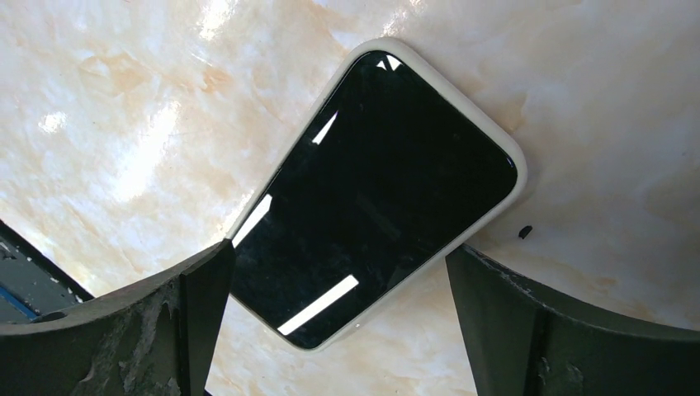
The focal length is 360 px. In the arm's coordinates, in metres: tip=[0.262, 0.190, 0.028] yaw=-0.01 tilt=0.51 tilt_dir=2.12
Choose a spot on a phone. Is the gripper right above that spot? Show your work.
Phone: at (402, 171)
Going straight down, the gripper lands at: (344, 242)
Offset right in the image ~ 0.023 m
Offset up in the image ~ 0.035 m
Image right, in the arm's axes = (cos(yaw), sin(yaw)) = (cos(-0.01), sin(-0.01)) = (1.000, -0.010)
Image up, in the arm's axes = (-sin(yaw), cos(yaw)) = (0.010, 1.000)
Move = offset right * image right + offset up * image up = 0.023 * (1.000, -0.010) + 0.035 * (0.010, 1.000) = (0.023, 0.035) m
Target = tip + move = (0.262, 0.190) + (0.023, 0.035) = (0.285, 0.225) m
Distance to move = sqrt(0.023**2 + 0.035**2) = 0.042 m
Lined up (within 0.02 m)? 0.042 >= 0.02, so no
